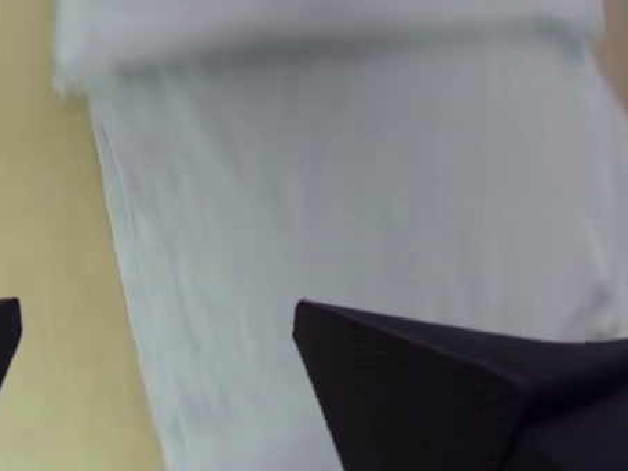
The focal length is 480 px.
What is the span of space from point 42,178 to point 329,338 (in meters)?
0.192

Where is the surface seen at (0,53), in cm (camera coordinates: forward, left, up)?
(21.3, 17.3, 10.5)

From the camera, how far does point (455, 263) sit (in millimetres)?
339

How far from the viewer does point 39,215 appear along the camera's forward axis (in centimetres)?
21.4

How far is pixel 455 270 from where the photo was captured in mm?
338

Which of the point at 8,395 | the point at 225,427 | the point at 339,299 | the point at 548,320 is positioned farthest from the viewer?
the point at 548,320

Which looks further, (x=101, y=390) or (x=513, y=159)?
(x=513, y=159)

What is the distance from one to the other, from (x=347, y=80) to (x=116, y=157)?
0.548 ft

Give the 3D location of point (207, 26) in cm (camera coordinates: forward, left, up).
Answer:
(27.4, 6.2, 13.1)

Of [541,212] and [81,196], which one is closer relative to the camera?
[81,196]

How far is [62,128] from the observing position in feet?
0.740

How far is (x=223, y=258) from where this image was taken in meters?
0.257

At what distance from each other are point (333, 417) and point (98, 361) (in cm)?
16.6

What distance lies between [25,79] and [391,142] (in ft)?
0.786

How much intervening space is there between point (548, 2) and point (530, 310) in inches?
14.83

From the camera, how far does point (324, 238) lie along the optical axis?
28.9 cm

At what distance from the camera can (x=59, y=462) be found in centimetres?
20.0

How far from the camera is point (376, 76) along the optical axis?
0.331m

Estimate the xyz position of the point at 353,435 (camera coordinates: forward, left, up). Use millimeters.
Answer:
(91, -10, -40)

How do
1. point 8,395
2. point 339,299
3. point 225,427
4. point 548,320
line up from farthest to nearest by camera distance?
point 548,320 → point 339,299 → point 225,427 → point 8,395

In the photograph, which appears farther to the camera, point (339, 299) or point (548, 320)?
point (548, 320)

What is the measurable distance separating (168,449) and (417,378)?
202 millimetres

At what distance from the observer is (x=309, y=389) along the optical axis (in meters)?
0.271
